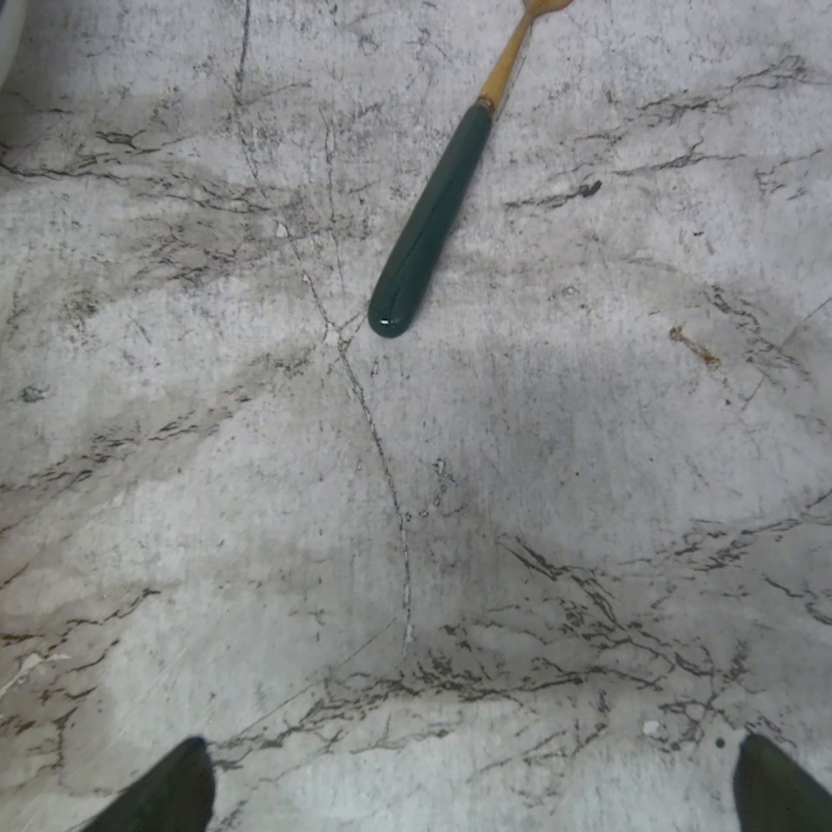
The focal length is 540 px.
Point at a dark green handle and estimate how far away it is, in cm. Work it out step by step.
Position in the image: (417, 252)
Opposite edges: (380, 334), (483, 103)
Apparent span = √((483 − 380)² + (334 − 103)²) = 253 px
Physical span ≈ 8.9 cm
Depth = focal length × physical span ÷ apparent span = 540 × 8.9 ÷ 253 = 19.0 cm
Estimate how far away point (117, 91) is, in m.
0.201
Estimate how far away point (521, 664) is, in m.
0.158
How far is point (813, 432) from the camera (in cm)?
17.3
